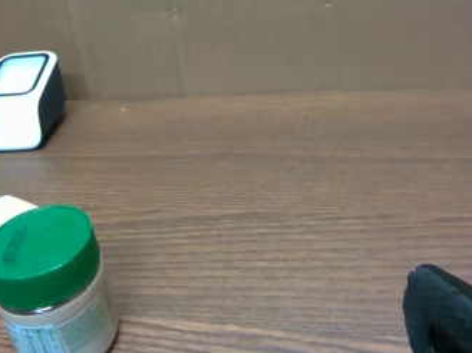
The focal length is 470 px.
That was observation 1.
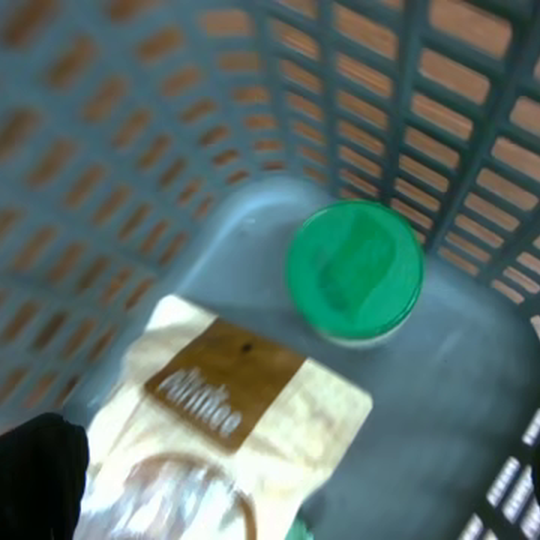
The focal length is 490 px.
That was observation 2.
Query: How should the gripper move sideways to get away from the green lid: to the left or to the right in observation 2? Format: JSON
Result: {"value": "left"}
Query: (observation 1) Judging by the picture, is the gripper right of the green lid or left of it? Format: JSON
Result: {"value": "right"}
